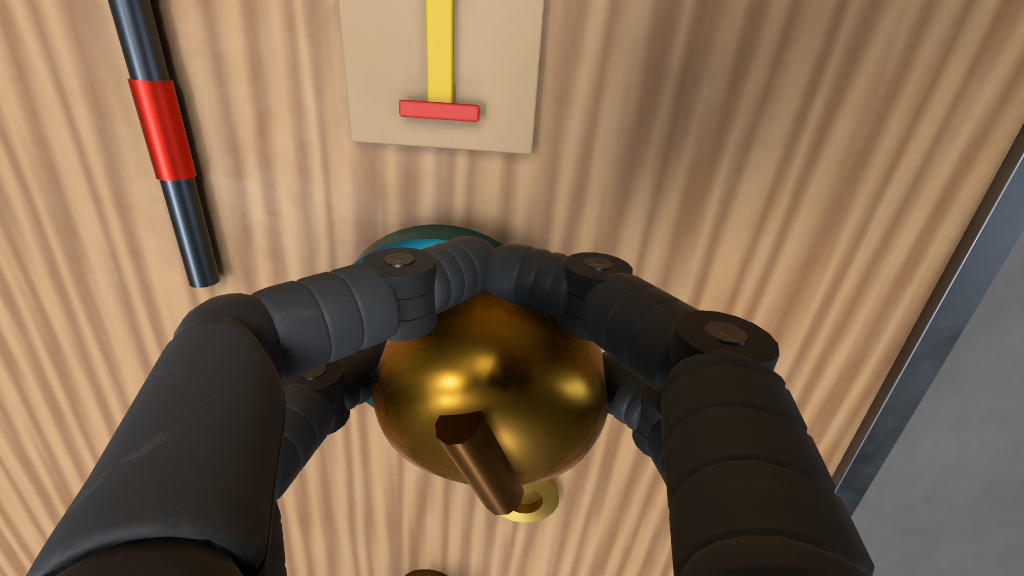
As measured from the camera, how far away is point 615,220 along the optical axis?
1.068 feet

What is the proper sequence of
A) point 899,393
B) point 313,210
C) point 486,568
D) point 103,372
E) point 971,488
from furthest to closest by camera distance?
point 971,488 > point 486,568 > point 103,372 > point 899,393 > point 313,210

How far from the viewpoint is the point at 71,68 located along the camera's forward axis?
291 millimetres

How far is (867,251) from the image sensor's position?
0.331 m

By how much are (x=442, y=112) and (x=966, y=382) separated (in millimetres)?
1880

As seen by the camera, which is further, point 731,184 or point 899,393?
point 899,393

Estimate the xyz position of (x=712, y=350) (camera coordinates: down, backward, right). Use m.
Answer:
(0.010, -0.075, 0.033)

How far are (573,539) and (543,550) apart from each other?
0.122ft

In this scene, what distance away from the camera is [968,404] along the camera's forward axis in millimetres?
1445

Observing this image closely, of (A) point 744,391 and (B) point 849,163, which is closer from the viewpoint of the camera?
(A) point 744,391

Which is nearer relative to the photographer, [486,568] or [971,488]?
[486,568]

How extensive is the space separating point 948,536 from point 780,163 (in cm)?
229.7

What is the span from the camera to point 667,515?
0.465 meters

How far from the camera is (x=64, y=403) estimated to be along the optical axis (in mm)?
420

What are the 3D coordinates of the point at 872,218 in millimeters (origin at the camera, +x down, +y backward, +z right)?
(-49, -319, 254)

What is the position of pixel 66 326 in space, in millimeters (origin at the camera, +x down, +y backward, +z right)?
(32, -381, -373)

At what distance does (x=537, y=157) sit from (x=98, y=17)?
0.925ft

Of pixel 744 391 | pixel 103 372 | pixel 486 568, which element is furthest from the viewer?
pixel 486 568

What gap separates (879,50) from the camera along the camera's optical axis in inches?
10.75

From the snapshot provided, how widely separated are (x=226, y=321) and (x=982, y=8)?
0.405 metres

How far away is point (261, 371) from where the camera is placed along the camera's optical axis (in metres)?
0.067

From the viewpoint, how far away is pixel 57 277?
0.360m

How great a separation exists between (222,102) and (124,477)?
325mm
